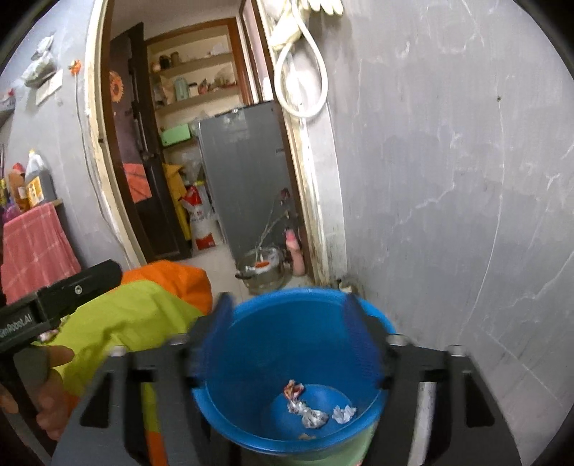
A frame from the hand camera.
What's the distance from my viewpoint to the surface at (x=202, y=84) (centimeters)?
Approximately 152.9 cm.
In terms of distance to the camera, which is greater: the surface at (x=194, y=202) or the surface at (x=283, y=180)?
The surface at (x=194, y=202).
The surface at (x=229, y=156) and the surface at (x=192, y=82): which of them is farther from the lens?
The surface at (x=192, y=82).
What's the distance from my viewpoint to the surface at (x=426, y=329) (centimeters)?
Approximately 50.2 cm.
